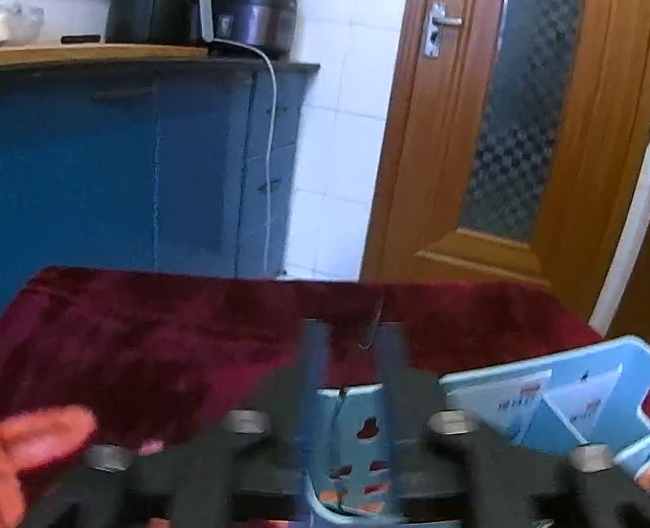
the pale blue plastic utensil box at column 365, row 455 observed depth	188 mm
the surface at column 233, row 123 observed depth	1041 mm
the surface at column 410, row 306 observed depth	442 mm
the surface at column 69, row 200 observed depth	611 mm
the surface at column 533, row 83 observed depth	1209 mm
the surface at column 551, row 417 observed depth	192 mm
